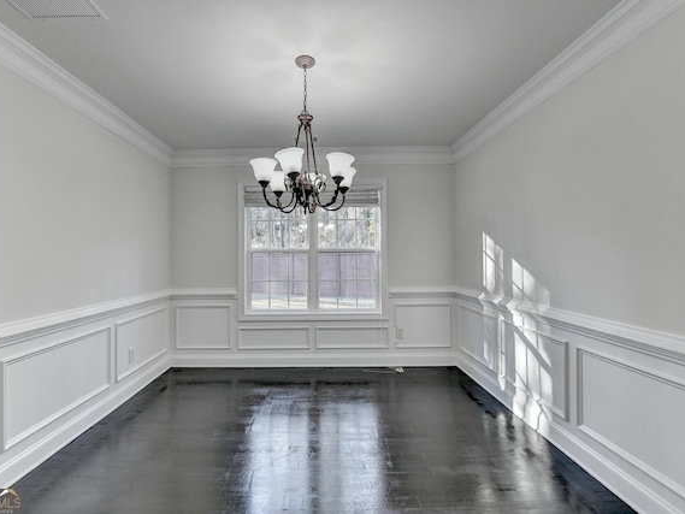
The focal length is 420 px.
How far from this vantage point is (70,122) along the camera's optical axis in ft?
9.71

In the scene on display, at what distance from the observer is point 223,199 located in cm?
484

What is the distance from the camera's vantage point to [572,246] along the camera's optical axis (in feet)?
8.93

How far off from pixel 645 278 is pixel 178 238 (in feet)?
14.3

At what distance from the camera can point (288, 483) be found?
239 cm

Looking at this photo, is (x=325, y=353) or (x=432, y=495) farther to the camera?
(x=325, y=353)

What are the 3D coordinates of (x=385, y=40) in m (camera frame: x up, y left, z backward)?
(1.26, -0.25, -2.44)

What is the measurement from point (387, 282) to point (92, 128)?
3.24m

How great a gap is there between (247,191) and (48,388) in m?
2.81

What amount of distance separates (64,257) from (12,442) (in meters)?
1.19

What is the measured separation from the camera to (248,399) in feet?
12.3

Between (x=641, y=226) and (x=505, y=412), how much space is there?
1.96m

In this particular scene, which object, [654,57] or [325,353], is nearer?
[654,57]

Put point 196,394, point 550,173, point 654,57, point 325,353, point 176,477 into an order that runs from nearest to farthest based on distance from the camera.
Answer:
point 654,57, point 176,477, point 550,173, point 196,394, point 325,353

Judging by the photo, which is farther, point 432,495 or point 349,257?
point 349,257

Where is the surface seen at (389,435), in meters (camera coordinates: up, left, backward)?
(-1.28, -0.33, -3.02)

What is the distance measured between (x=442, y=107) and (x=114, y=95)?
2.62m

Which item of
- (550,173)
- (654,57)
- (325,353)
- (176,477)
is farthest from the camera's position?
(325,353)

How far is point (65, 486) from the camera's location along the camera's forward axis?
2326 millimetres

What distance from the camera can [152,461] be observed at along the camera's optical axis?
8.58ft

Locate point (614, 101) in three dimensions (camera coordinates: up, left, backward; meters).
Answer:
(0.85, -1.48, -2.33)

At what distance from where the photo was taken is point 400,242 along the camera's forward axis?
4900mm

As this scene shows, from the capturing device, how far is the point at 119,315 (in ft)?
12.0
